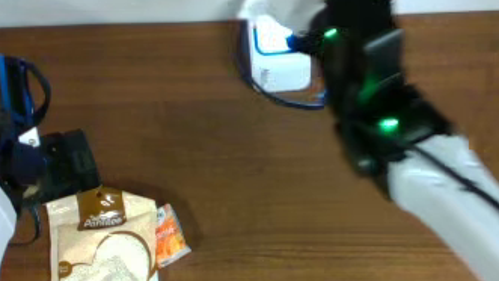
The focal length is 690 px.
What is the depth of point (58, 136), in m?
0.717
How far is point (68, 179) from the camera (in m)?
0.719
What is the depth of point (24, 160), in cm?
56.6
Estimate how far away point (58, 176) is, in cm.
71.8
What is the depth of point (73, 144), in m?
0.745
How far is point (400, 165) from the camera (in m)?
0.564
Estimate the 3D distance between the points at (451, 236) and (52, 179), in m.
0.410
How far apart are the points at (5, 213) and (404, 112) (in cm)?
33.8
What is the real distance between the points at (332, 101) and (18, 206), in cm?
28.8
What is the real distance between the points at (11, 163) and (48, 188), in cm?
16.8
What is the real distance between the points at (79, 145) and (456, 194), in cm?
41.6
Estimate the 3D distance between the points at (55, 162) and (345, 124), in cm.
31.3
